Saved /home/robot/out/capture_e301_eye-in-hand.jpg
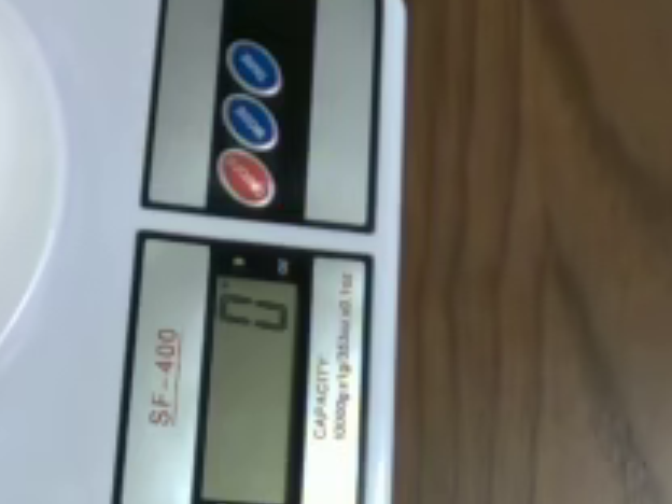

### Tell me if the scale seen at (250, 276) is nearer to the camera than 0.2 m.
no

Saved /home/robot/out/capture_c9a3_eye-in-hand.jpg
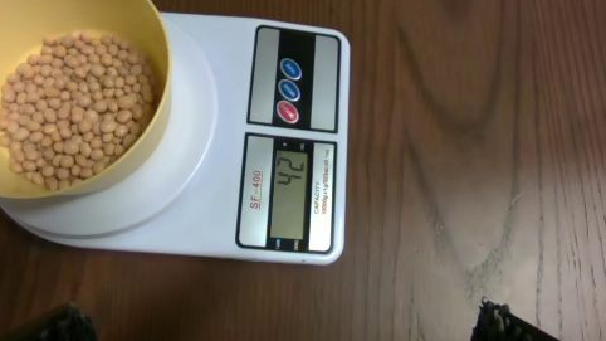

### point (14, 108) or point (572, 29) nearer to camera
point (14, 108)

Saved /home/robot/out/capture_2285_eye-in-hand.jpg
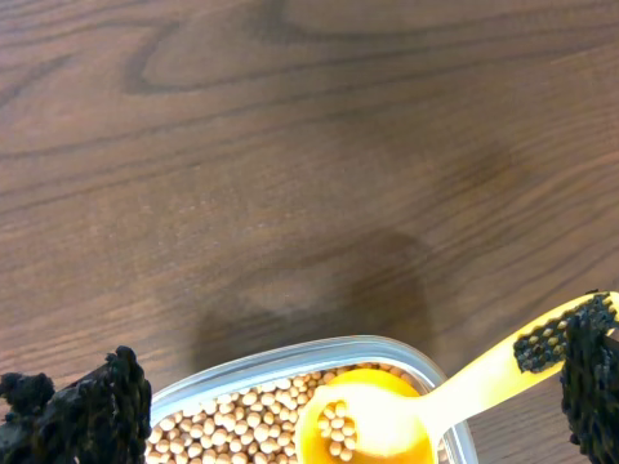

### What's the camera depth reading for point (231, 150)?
roughly 0.27 m

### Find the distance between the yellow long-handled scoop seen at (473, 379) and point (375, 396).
roughly 0.04 m

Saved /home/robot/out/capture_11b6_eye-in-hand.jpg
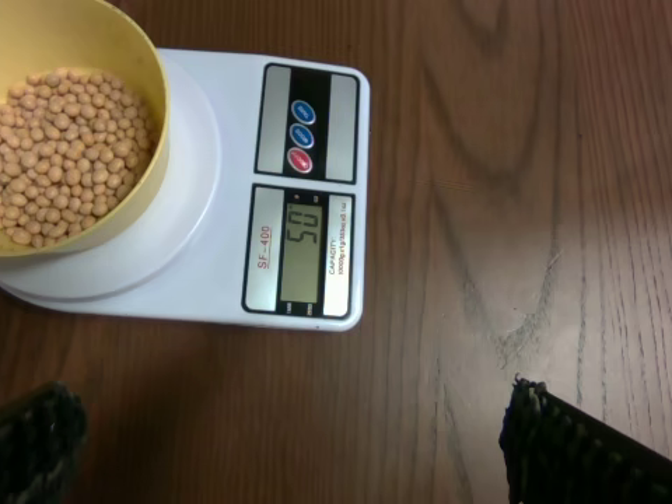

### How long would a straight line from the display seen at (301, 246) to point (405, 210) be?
roughly 0.07 m

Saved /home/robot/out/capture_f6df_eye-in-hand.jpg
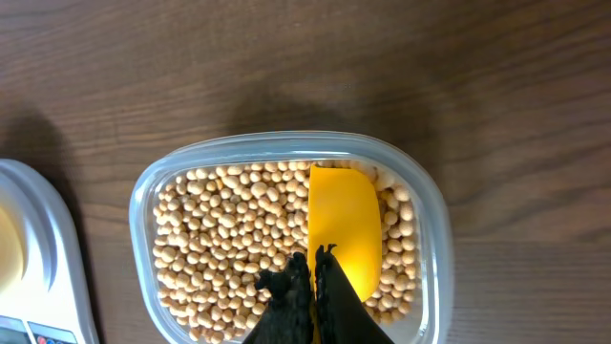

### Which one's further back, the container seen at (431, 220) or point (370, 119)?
point (370, 119)

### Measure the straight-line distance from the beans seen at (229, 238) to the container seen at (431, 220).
roughly 0.10 m

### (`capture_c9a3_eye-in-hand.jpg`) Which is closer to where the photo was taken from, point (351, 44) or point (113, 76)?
point (113, 76)

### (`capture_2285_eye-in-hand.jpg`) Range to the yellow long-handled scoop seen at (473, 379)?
roughly 0.17 m

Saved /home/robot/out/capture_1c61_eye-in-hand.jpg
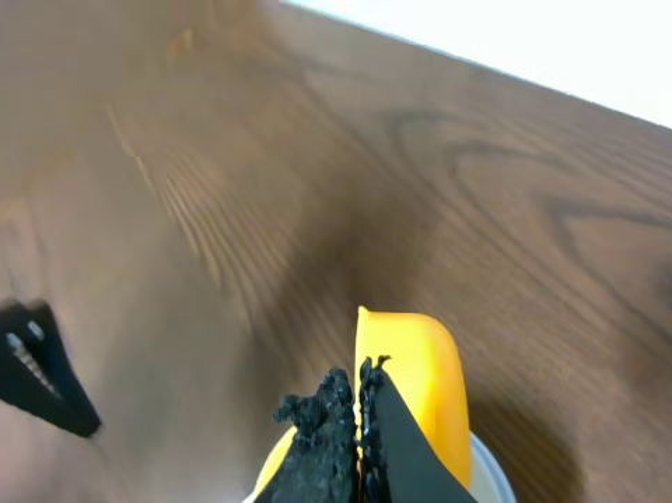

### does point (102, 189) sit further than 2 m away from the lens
no

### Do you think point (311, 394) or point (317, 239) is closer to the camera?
point (311, 394)

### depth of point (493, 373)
roughly 0.31 m

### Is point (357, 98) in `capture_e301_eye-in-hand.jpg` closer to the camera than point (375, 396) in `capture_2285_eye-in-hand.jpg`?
no

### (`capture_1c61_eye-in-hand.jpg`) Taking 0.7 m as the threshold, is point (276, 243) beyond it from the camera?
no

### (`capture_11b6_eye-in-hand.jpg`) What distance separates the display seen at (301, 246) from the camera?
roughly 0.24 m

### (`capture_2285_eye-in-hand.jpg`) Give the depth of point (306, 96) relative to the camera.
roughly 0.27 m

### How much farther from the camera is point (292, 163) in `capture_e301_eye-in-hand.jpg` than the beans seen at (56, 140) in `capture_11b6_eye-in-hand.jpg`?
0.05 m

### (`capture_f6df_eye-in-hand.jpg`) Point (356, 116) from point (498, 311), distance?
roughly 0.15 m

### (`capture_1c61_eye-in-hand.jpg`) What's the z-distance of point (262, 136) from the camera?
roughly 0.57 m

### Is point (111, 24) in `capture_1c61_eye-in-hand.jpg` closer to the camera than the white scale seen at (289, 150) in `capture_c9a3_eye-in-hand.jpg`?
no

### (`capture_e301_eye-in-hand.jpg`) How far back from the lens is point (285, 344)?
roughly 0.24 m

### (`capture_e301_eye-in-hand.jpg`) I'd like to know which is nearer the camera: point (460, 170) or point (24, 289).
point (24, 289)

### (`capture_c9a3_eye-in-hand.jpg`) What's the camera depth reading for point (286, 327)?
roughly 0.24 m

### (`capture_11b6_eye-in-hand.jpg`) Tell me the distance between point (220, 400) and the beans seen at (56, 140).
roughly 0.15 m

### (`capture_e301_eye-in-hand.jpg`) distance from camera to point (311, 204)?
roughly 0.26 m

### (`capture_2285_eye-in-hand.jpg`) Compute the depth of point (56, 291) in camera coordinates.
roughly 0.27 m

